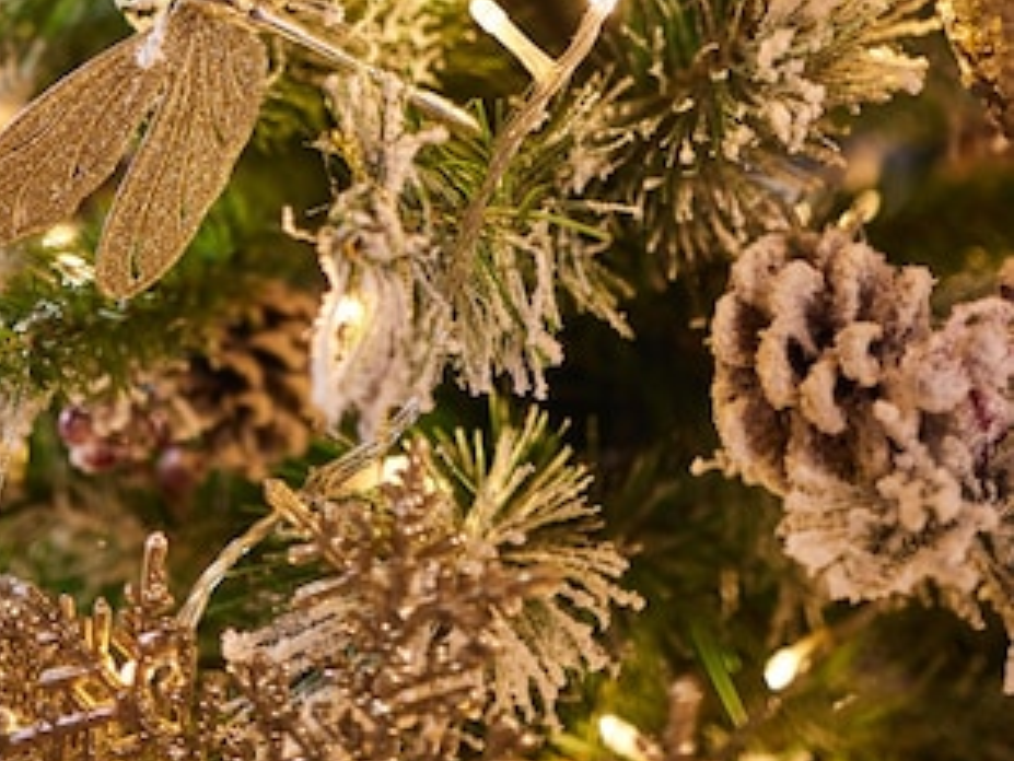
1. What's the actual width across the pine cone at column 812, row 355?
54 mm
